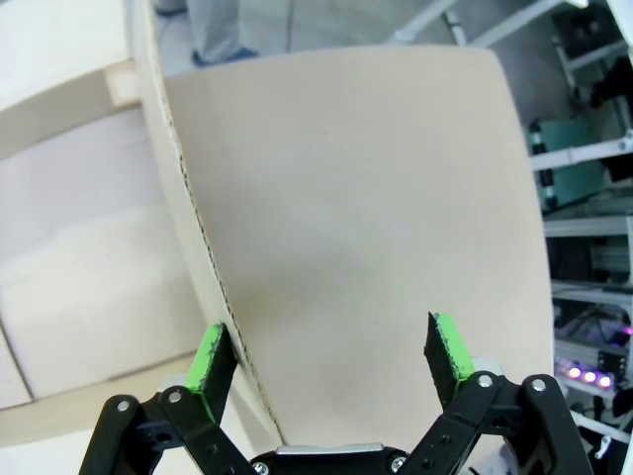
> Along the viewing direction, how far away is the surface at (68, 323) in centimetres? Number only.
28.7
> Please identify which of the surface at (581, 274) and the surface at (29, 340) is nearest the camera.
surface at (29, 340)
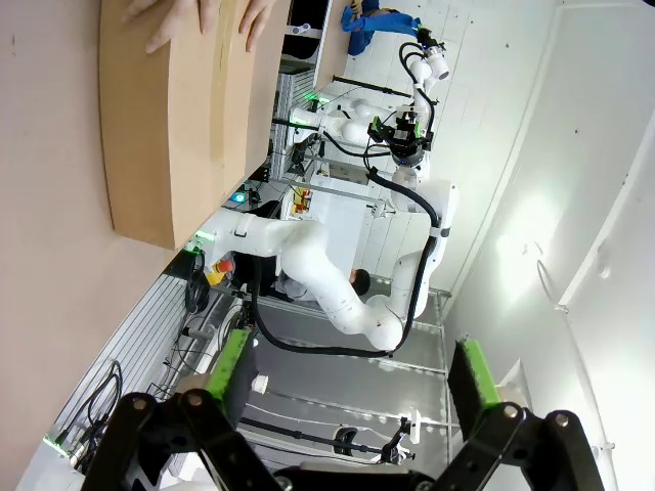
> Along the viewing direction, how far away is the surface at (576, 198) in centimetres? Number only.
223.4
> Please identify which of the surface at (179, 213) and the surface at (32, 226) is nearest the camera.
surface at (32, 226)
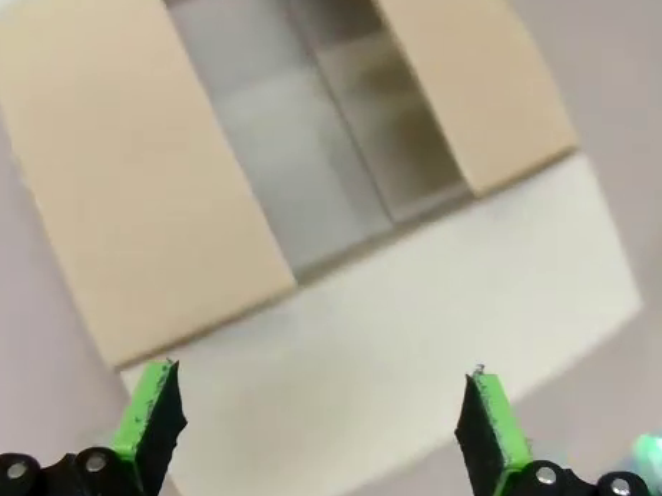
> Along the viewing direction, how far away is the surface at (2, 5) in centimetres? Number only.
27.9
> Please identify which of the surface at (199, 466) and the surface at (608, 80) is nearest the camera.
surface at (199, 466)
